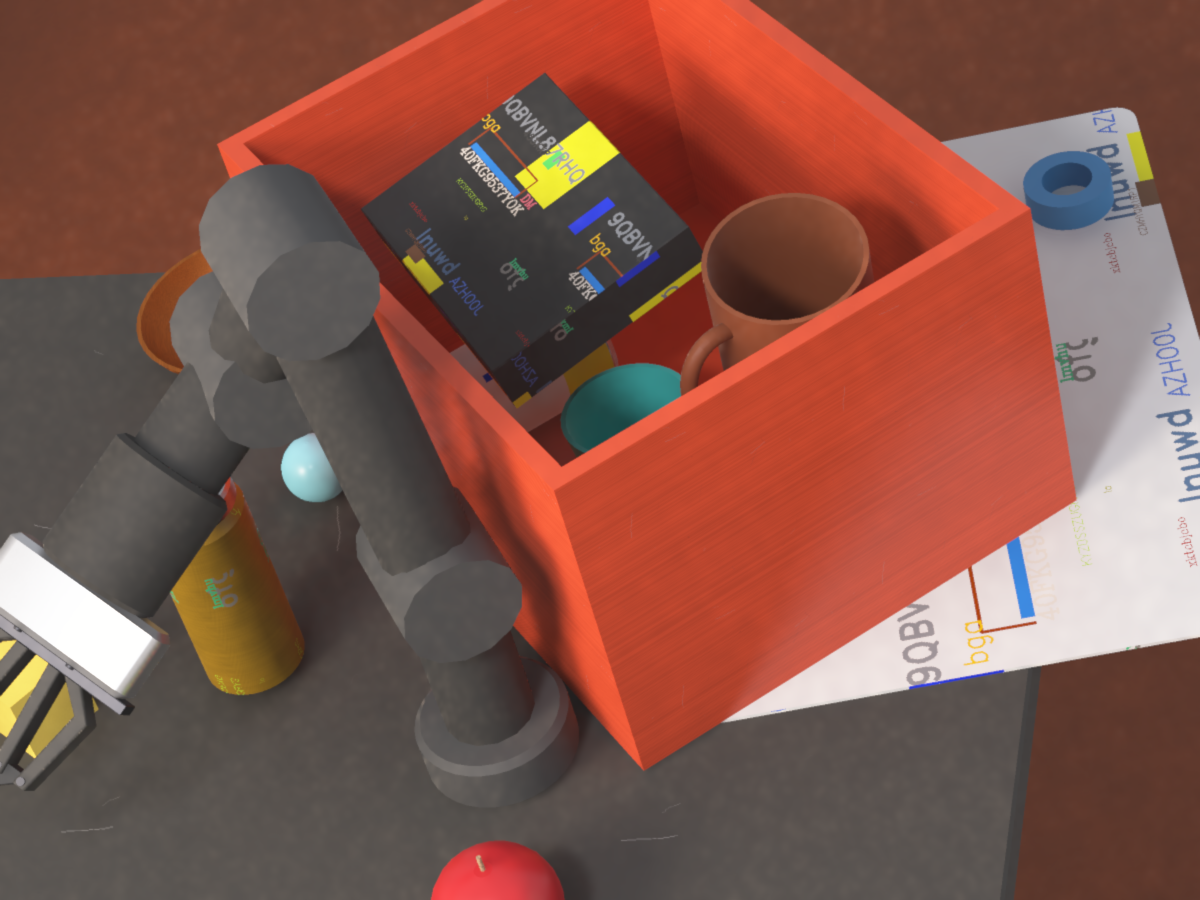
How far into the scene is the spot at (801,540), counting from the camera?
The spot at (801,540) sits about 1.65 m away.
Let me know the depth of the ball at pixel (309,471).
1.87 m, roughly.
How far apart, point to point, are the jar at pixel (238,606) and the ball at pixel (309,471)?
I get 0.16 m.
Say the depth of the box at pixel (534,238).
Estimated at 1.76 m.
